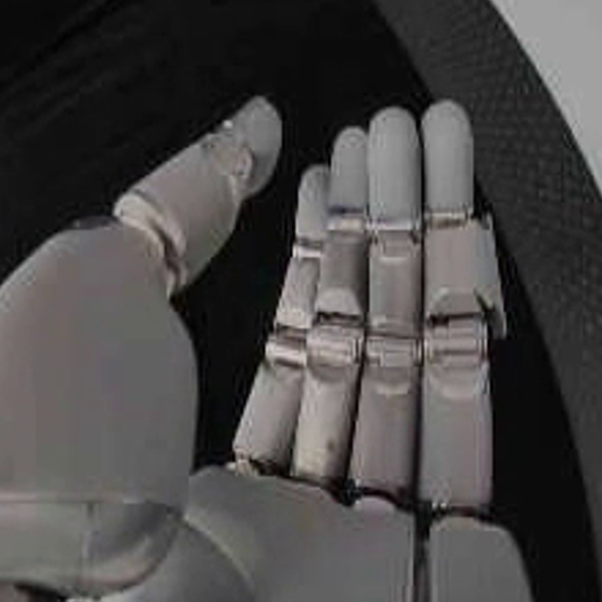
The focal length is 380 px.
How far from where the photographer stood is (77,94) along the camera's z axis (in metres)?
1.050

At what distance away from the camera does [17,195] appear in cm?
98.4

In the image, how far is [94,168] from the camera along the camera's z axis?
953 mm

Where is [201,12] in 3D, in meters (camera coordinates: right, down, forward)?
(-0.302, -0.767, 1.049)

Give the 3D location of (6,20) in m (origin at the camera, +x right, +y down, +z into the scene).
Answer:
(-1.056, -0.839, 0.919)

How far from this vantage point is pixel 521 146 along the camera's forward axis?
252 millimetres

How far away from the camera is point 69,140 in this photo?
1.004 meters

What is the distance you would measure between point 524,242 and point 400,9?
0.245 metres

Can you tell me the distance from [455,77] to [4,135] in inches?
60.35

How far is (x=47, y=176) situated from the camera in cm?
98.2

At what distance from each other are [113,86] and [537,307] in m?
1.234

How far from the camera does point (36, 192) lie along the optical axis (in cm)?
97.3

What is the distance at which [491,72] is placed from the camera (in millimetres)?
256

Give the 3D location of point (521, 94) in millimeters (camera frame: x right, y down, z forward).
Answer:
(162, -110, 229)

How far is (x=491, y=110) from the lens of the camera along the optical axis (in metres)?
0.277
